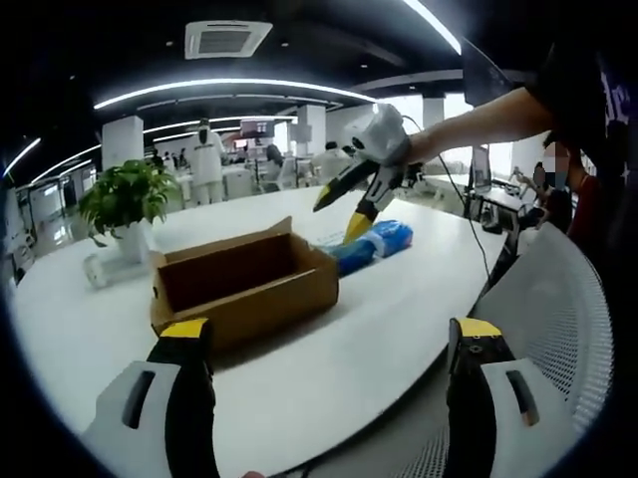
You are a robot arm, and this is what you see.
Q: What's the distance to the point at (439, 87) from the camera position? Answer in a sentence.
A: In camera coordinates, the point at (439, 87) has a depth of 3.79 m.
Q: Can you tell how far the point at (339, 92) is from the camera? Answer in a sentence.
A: The camera is separated from the point at (339, 92) by 4.74 m.
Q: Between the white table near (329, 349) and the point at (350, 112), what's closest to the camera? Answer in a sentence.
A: Checking the white table near (329, 349) against the point at (350, 112), the one with less depth is the white table near (329, 349).
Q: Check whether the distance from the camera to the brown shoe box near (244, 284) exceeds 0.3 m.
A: Yes
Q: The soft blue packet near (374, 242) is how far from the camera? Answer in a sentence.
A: The distance from the camera to the soft blue packet near (374, 242) is 0.50 m.
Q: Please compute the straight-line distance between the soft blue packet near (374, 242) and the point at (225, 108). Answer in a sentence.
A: From the soft blue packet near (374, 242) to the point at (225, 108) it is 6.78 m.
